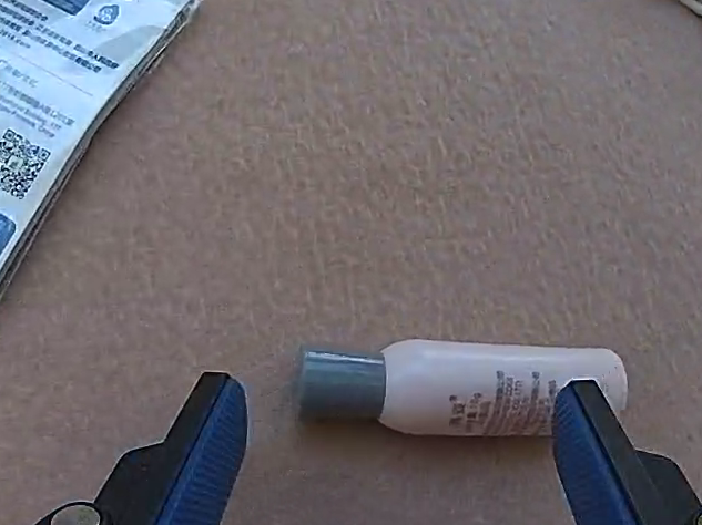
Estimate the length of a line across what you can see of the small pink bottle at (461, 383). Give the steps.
Physical size ~ 2.0 cm
Opposite edges: (460, 437), (463, 343)
Apparent size = sqrt((463 - 460)**2 + (437 - 343)**2) = 94 px
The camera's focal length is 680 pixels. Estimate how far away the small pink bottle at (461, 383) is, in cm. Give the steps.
Distance = focal length * physical size / apparent size = 680 * 2.0 / 94 = 14.5 cm
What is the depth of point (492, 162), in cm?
17.8
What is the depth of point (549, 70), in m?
0.198
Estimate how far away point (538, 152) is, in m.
0.184
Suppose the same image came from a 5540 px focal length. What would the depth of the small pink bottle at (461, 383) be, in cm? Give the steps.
Distance = focal length * physical size / apparent size = 5540 * 2.0 / 94 = 117.9 cm
